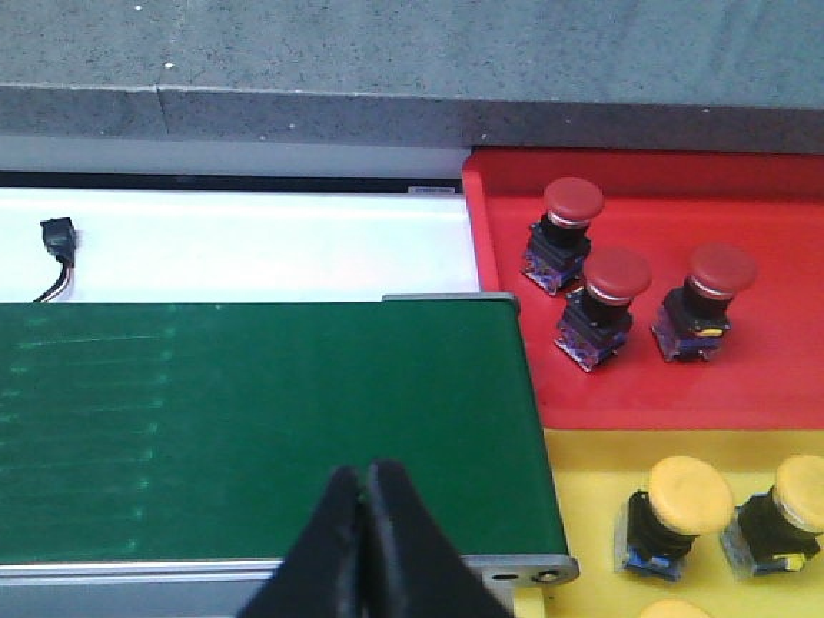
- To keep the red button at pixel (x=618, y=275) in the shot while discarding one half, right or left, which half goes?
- left
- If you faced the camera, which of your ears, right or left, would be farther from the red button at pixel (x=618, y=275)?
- right
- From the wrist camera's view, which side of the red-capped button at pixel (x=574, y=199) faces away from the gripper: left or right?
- right
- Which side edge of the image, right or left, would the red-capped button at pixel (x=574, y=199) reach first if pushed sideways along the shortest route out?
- right
